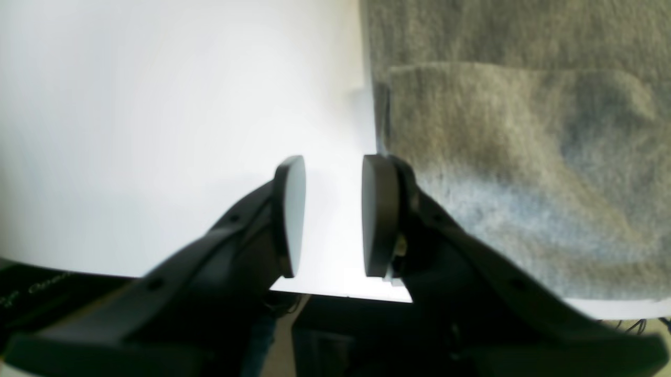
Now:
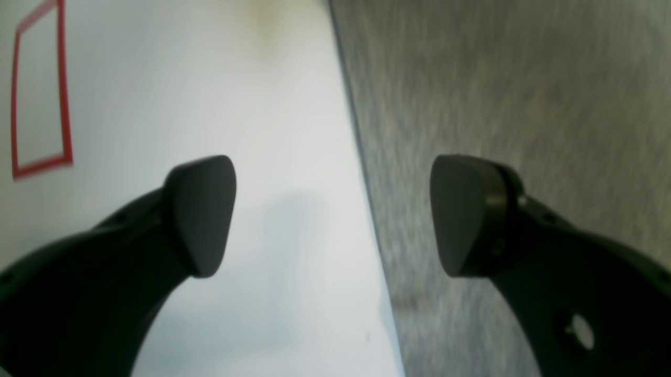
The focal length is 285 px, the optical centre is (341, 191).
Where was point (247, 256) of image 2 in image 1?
out of view
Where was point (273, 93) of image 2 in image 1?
out of view
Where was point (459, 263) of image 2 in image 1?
on the gripper
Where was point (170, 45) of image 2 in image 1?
out of view
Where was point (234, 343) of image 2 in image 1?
out of view
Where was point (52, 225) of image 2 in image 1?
out of view
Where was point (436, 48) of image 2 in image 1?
out of view
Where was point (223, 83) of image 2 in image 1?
out of view
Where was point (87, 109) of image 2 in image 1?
out of view
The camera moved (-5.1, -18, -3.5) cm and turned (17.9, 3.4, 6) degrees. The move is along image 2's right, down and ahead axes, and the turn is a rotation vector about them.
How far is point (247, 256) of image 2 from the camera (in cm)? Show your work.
In image 1: out of view, so can't triangulate
Depth by eye ≈ 21.6 cm
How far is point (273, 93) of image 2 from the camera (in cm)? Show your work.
In image 1: out of view, so can't triangulate
Depth by eye ≈ 21.1 cm
